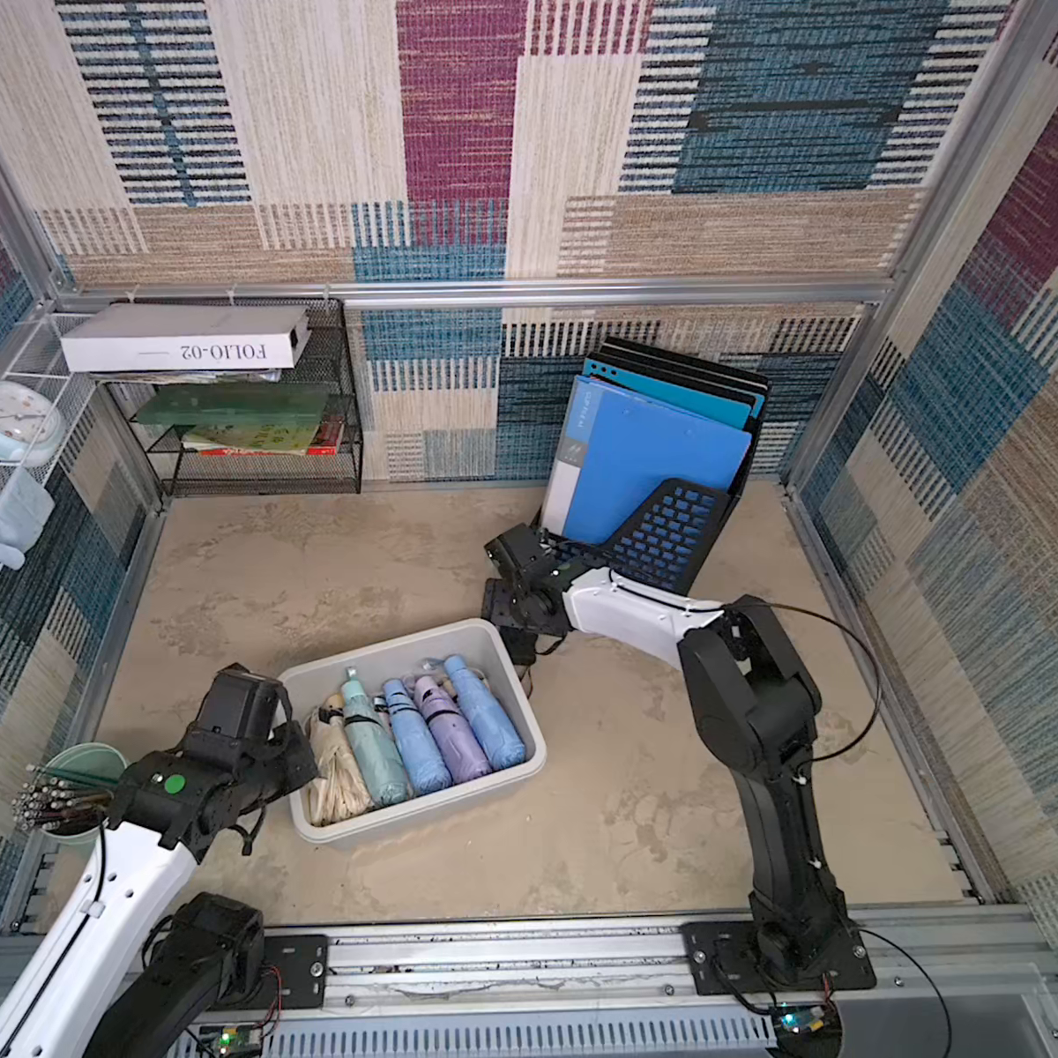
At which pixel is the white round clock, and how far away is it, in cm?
(20, 422), 76.9 cm
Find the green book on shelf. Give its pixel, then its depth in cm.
(204, 413), 95.0 cm
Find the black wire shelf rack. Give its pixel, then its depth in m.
(295, 428), 1.043 m
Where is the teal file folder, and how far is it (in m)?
(592, 367), 0.960 m
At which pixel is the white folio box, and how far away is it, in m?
(178, 346), 0.801 m
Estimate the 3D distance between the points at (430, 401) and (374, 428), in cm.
11.4
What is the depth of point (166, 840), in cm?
49.0
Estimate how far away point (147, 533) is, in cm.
122.9
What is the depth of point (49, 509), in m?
0.753
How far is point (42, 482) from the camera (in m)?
0.771
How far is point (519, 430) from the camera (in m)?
1.187
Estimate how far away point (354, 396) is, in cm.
108.4
